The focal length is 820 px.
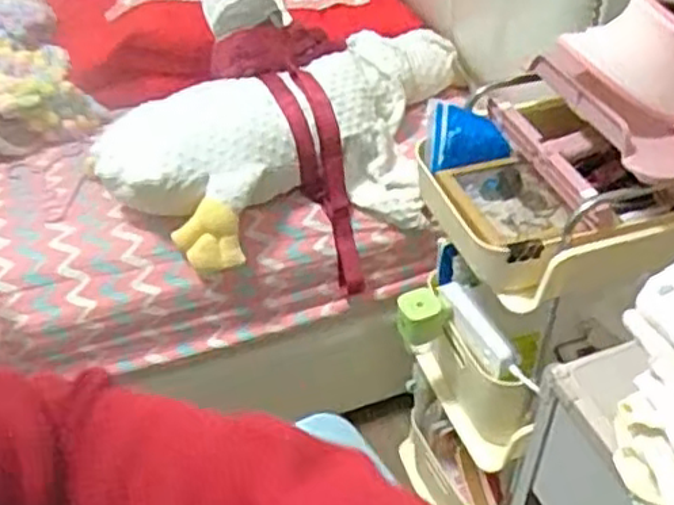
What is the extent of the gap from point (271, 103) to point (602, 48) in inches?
21.77

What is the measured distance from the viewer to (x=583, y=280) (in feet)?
3.116

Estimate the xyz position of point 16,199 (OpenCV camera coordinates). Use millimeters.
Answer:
(-538, -89, 1376)

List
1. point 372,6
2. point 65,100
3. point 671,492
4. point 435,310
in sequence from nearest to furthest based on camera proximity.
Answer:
point 671,492
point 435,310
point 65,100
point 372,6

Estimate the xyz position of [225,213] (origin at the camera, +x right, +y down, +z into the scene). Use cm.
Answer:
(-17.7, -6.3, 130.5)

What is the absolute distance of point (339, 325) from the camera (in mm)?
1427

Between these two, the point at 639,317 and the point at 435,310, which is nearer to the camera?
the point at 639,317

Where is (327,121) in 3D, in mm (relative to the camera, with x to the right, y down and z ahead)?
(-16, -223, 1383)

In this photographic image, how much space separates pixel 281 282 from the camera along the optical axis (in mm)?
1371

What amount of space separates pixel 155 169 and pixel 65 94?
30.2cm

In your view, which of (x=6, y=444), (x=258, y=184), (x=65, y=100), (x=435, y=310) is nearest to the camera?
(x=6, y=444)

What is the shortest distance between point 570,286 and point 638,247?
0.087 m

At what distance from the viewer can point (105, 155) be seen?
1304 millimetres

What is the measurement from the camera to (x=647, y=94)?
1.000m

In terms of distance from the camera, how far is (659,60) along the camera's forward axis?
975 mm

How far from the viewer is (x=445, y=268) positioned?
126.4 cm

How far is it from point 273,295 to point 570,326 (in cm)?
48.1

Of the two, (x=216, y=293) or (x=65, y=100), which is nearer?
(x=216, y=293)

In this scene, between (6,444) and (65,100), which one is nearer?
(6,444)

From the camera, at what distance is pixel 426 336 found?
3.801 ft

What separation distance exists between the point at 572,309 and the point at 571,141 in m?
0.296

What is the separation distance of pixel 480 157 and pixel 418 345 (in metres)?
0.282

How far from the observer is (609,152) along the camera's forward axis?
104.3 centimetres
